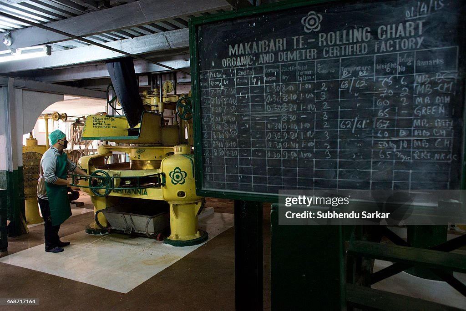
1. which one is more distant the spot at pixel <292, 66> or the dark trousers
Tell me briefly.
My answer is the dark trousers.
2. Which one's further back, the green apron or the spot at pixel <373, 125>? Tell me briefly.
My answer is the green apron.
3. What's the camera depth reading for the worker? Tell me briefly.
Maybe 4.82 m.
4. 5 m — is the spot at pixel <203, 150> closer than that to the camera? Write 1 for yes and 0 for no.
1
5. Please give distance of the worker located at <56, 190> from the spot at pixel <292, 66>. Tell me briefly.
3.82 m or so.
6. what is distance between the dark trousers located at <48, 226> and the green apron located at <59, 194>
Tell me briefly.
Around 0.45 m.
7. Check whether the distance from the camera to the spot at pixel <284, 244> exceeds 5 m. Write 1 for yes and 0 for no.
0
